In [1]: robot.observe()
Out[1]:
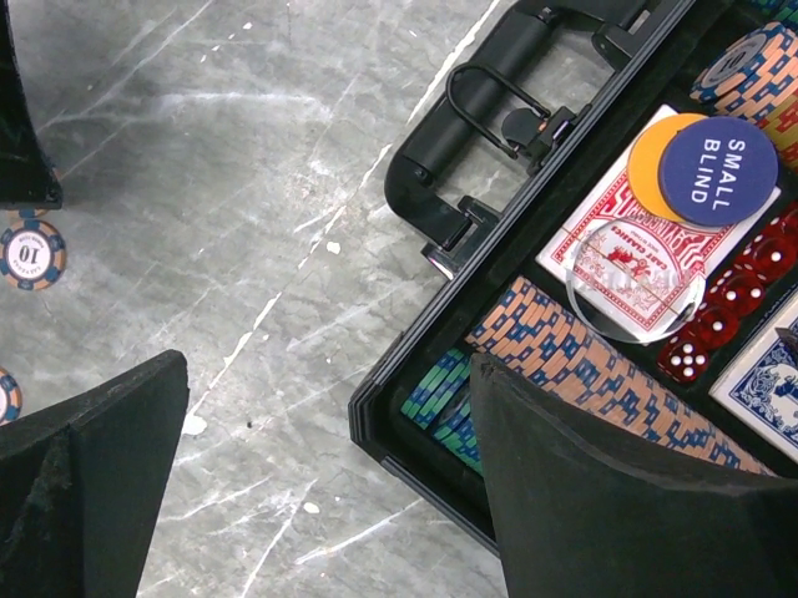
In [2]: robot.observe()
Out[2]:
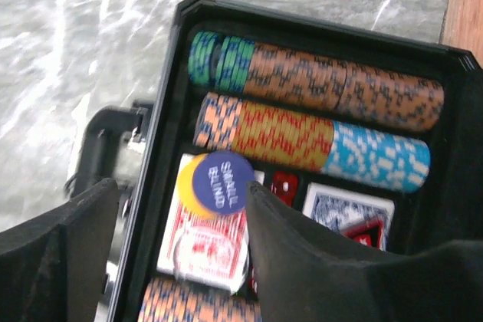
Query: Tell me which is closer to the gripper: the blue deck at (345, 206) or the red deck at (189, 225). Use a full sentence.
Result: Of the red deck at (189, 225) and the blue deck at (345, 206), the fingertips are closer to the red deck.
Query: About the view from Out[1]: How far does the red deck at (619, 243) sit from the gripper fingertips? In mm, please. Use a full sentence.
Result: Distance from the claw tips to the red deck at (619, 243) is estimated at 166 millimeters.
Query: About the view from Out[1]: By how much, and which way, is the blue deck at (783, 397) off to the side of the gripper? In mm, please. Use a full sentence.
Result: To be in line with the blue deck at (783, 397), the fingertips should slide 204 millimeters right.
